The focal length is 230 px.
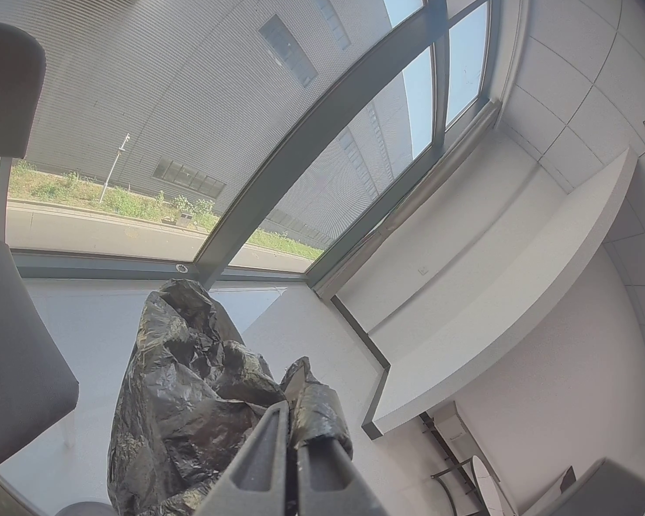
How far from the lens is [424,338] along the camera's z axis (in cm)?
235.3

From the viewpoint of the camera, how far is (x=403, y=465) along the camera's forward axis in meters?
1.262

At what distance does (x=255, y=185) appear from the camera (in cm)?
106.7

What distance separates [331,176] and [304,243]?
0.698 meters

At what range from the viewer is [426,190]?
2.207 metres

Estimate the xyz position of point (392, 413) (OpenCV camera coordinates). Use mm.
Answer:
(490, 985, 1254)

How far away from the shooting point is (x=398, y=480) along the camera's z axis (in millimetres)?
1097

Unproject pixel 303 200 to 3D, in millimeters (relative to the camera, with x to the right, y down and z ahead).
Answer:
(-125, -393, 1533)

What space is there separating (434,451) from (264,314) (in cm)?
233.7

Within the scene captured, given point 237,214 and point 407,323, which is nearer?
point 237,214

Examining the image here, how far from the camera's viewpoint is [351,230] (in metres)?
2.463

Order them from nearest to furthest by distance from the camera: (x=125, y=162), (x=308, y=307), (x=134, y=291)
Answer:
(x=125, y=162)
(x=134, y=291)
(x=308, y=307)

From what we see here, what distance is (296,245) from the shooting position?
196.2 cm

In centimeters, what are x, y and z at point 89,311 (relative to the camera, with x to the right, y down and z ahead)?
(-86.1, 17.7, 55.5)

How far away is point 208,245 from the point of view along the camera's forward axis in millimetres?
1149

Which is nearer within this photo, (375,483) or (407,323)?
(375,483)

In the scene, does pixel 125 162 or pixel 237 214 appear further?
pixel 237 214

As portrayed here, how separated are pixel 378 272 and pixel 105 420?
2.604m

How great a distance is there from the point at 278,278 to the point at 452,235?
1.913 m

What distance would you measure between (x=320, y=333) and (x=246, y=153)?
4.968 feet

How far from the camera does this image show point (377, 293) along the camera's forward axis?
2594 millimetres

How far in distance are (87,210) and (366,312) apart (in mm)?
2616

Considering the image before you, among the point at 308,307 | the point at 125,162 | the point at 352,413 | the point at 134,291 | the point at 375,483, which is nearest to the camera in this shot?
the point at 125,162
